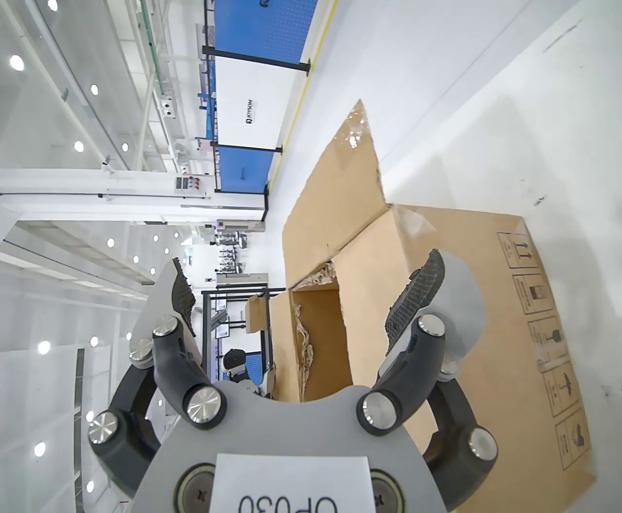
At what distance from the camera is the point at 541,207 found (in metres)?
0.186

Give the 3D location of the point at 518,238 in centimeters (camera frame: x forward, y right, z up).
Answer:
(19.2, 20.3, 0.6)

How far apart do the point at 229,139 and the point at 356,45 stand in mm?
2467

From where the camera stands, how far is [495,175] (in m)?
0.225

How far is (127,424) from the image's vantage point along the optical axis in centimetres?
6.3

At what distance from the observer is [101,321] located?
15.485 feet

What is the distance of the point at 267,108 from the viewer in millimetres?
3108

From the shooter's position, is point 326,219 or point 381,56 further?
point 381,56

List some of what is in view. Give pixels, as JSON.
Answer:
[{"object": "box", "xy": [509, 324]}]

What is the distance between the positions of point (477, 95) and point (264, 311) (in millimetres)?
1377

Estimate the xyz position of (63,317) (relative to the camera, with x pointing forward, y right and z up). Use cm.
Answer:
(386.8, -409.8, -127.8)

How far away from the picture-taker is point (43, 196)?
2.959m

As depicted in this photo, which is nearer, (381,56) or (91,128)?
(381,56)

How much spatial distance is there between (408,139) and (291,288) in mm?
1172

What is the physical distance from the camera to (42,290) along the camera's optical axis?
3.514 meters

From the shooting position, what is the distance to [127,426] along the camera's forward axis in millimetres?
62

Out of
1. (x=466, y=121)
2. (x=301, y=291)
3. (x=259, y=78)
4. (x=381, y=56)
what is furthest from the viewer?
(x=259, y=78)

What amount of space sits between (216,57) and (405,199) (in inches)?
121.57
